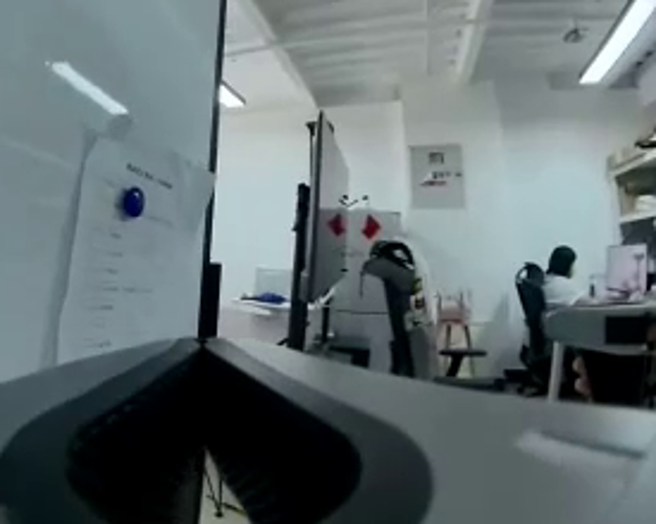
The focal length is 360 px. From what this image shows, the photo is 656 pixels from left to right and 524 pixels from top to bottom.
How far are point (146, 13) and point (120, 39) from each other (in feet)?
0.21

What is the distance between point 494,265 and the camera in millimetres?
3219

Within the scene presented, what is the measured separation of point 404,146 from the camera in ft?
11.10

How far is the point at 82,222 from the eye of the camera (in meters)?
0.23

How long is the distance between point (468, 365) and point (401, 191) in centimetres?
150.4

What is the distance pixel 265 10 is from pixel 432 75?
1.89 meters

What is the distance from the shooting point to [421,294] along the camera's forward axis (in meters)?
1.74

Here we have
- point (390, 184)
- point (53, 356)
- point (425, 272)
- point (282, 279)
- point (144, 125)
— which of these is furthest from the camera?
point (390, 184)

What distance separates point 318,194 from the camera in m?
1.33

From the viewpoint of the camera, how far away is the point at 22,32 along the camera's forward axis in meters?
0.14

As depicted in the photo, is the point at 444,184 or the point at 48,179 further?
the point at 444,184

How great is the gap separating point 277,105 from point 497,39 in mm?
2158

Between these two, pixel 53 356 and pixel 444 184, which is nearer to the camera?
pixel 53 356

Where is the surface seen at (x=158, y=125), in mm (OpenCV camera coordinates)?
(-171, -140, 327)

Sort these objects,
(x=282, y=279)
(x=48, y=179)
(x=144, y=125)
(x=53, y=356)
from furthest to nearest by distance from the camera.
(x=282, y=279) → (x=144, y=125) → (x=53, y=356) → (x=48, y=179)

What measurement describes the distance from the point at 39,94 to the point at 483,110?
12.206ft

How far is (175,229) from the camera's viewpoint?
1.270 feet

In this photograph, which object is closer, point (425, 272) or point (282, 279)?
point (425, 272)

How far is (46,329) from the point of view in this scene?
207 millimetres

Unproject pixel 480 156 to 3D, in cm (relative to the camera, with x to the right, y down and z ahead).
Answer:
(138.9, -86.1, 325.4)

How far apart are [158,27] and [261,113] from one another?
355.6 centimetres

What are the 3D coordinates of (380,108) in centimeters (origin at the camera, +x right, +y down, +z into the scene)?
(58.1, -145.9, 347.2)

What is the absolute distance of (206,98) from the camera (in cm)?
44.1
